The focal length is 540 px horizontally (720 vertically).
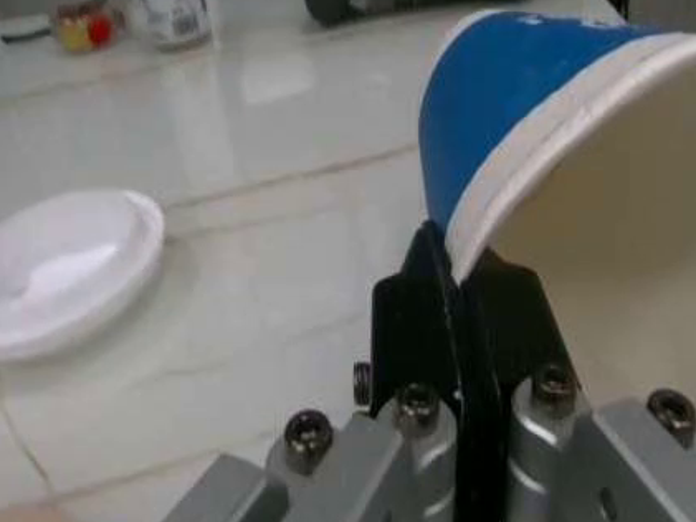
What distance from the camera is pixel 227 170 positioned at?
0.335 metres

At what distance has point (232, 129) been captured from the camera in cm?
37.7

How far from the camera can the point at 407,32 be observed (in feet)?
1.526

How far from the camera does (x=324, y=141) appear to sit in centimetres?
34.4

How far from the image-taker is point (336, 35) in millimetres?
489

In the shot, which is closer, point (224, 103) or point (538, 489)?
point (538, 489)

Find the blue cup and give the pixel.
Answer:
(640, 199)

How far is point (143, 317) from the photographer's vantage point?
248 millimetres

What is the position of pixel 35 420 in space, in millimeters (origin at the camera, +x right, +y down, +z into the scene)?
(-120, 46, 215)

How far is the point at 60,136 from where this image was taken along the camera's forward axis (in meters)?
0.419

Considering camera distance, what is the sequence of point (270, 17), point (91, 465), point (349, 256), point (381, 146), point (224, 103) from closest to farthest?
1. point (91, 465)
2. point (349, 256)
3. point (381, 146)
4. point (224, 103)
5. point (270, 17)

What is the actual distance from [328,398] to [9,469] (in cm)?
11.5

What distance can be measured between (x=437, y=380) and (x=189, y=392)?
141 millimetres

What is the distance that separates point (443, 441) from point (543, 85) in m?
0.070

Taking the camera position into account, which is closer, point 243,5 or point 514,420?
point 514,420

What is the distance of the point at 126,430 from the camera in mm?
203

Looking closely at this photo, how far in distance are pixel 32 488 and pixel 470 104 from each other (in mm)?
175

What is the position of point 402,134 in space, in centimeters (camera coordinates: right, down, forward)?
(3.5, -5.9, 33.3)
